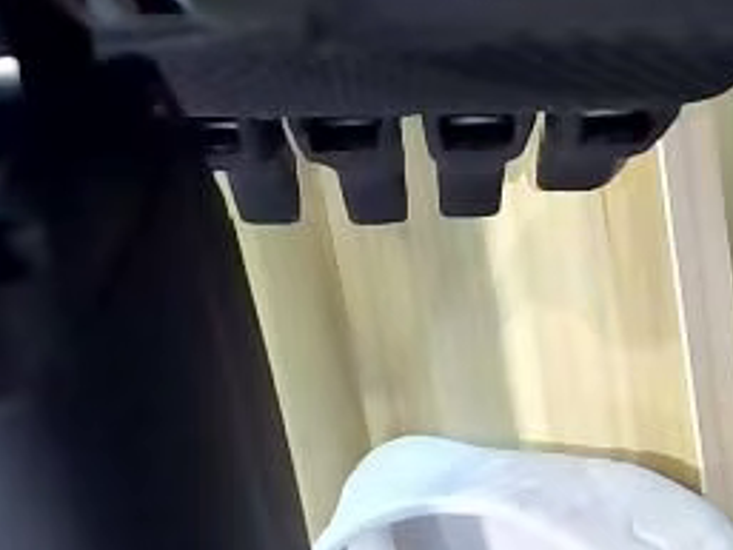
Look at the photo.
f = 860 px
[request] I want to know how far the spot at [144, 12] is from the camera. I need it in inches.
[reply] The distance between the lens and the spot at [144, 12] is 2.2 in.
[request] From this vantage point, how far off is the spot at [326, 95]? I need it in inches.
[reply] The photo places the spot at [326, 95] at a depth of 2.7 in.
[request] Estimate depth: the spot at [89, 32]. I need it in inches.
[reply] The camera sees the spot at [89, 32] at a depth of 2.2 in.
[request] The spot at [209, 545] — depth? I need it in inches.
[reply] The photo places the spot at [209, 545] at a depth of 2.4 in.
